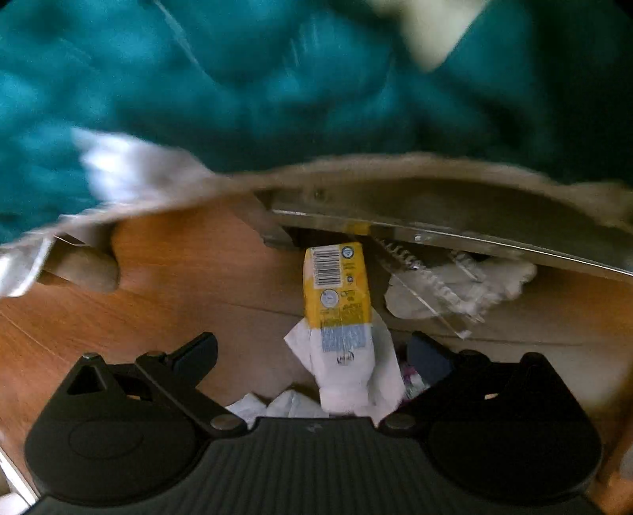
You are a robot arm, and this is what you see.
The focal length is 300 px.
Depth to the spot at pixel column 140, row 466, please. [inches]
Approximately 1.6 inches.
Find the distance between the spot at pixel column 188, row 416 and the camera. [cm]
Approximately 6.1 centimeters.
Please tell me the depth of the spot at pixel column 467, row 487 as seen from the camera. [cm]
I'd estimate 3.7 centimeters.
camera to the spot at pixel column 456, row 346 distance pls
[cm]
The camera is 24.6 centimeters from the spot at pixel column 456, row 346.
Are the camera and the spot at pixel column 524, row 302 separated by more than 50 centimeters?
No.
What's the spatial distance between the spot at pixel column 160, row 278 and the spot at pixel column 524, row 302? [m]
Around 0.398 meters, point to point.
